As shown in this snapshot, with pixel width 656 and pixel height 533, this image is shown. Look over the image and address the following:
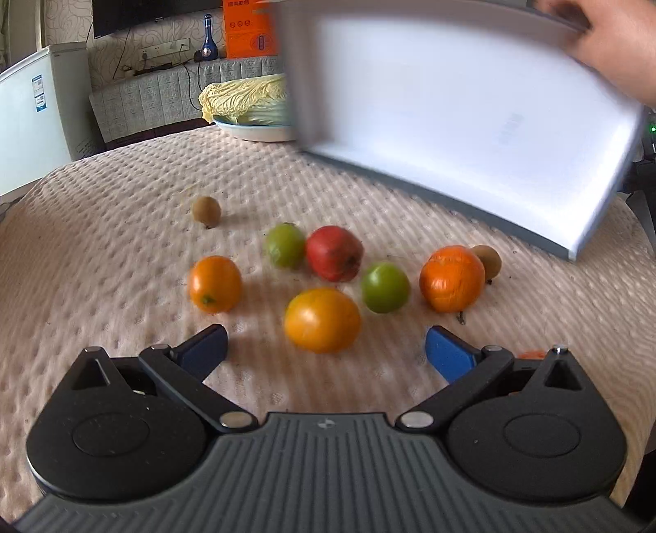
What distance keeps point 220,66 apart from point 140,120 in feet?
1.77

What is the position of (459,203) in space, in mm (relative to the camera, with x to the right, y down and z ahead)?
(117, -48, 250)

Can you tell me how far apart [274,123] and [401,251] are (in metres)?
0.29

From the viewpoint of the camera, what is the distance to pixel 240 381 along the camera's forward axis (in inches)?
5.32

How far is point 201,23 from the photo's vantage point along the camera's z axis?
139.1 cm

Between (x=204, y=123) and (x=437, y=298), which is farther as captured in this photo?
(x=204, y=123)

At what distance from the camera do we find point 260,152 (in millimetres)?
349

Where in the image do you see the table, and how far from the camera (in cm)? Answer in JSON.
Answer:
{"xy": [103, 246], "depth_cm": 21.0}

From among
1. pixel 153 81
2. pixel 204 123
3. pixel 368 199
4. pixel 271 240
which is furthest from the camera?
pixel 204 123

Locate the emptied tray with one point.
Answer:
(451, 115)

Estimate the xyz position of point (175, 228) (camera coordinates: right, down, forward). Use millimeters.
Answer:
(-124, -24, 230)

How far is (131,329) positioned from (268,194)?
6.63 inches

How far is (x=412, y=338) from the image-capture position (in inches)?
6.18

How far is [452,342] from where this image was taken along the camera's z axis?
0.12m

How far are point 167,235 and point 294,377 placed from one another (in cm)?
16.0

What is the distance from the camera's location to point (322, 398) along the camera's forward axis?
13.1 cm

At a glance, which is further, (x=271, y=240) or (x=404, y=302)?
(x=271, y=240)

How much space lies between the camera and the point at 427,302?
0.18 meters

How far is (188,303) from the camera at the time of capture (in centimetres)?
17.1
